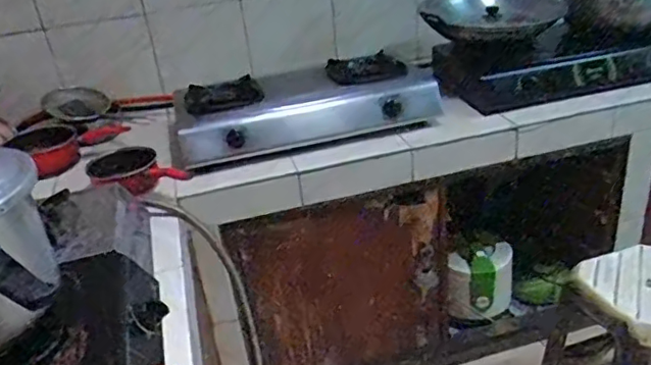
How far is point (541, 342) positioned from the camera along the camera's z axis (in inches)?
70.84

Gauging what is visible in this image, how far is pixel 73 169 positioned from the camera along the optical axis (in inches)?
59.57

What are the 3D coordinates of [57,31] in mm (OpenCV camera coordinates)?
(-768, -434, 1708)

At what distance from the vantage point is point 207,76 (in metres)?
2.064

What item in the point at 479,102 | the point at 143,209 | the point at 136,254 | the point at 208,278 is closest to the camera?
the point at 136,254

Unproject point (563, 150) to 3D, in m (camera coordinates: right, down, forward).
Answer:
(0.608, -0.082, 1.521)

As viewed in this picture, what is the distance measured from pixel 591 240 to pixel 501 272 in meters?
0.283

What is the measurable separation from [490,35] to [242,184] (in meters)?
0.762

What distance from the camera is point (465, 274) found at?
177.4 cm

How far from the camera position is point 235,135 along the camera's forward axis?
141.0cm

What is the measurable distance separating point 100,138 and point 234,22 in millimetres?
584

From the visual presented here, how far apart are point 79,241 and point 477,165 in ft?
3.073

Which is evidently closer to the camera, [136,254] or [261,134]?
[136,254]

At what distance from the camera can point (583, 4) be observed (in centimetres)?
143.2

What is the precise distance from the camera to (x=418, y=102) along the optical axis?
1495 millimetres

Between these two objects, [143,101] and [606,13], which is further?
[143,101]

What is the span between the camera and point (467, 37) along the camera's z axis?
1620mm

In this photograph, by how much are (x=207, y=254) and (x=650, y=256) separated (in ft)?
3.420

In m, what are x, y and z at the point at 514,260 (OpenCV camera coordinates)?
(0.568, 0.234, 1.788)

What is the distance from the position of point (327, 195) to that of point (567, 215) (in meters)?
0.750

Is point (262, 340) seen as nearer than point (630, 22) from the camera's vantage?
No

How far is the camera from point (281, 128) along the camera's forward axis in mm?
1425

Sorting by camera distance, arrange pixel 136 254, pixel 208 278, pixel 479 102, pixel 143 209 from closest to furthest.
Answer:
1. pixel 136 254
2. pixel 143 209
3. pixel 208 278
4. pixel 479 102
